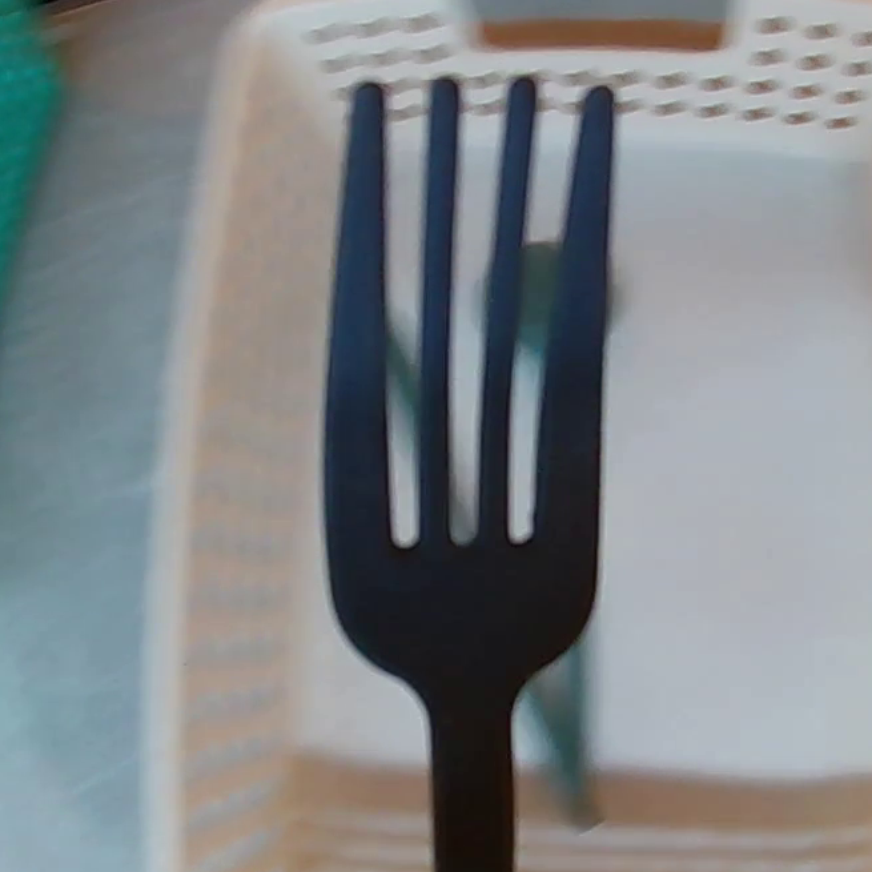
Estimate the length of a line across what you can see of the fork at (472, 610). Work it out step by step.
Actual span ~ 2.2 cm
Opposite edges: (335, 606), (589, 615)
Span in pixels = sqrt((589 - 335)**2 + (615 - 606)**2) = 254 px
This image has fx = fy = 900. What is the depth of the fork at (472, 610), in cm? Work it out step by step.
Distance from the camera = focal length * actual span / span in pixels = 900 * 2.2 / 254 = 7.8 cm
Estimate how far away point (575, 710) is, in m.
0.27
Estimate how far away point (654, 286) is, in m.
0.28
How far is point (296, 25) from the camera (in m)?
0.23
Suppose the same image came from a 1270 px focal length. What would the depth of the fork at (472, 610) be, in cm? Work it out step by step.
Distance from the camera = focal length * actual span / span in pixels = 1270 * 2.2 / 254 = 11.0 cm
